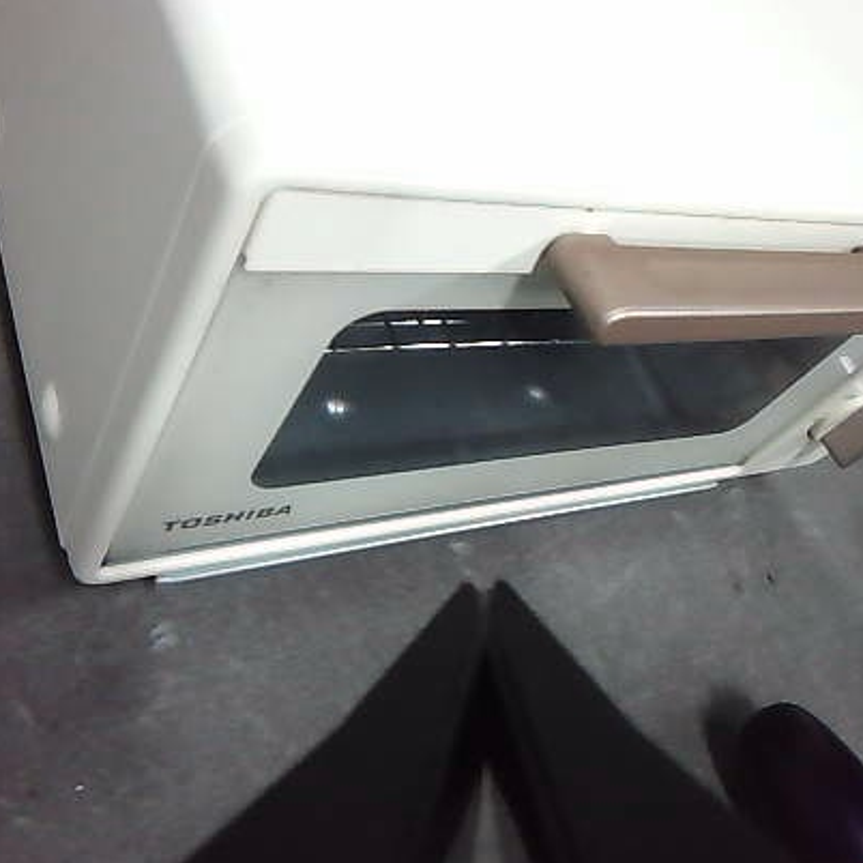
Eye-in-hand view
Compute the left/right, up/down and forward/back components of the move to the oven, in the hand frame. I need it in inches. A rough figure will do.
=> 0 right; 1 up; 4 forward
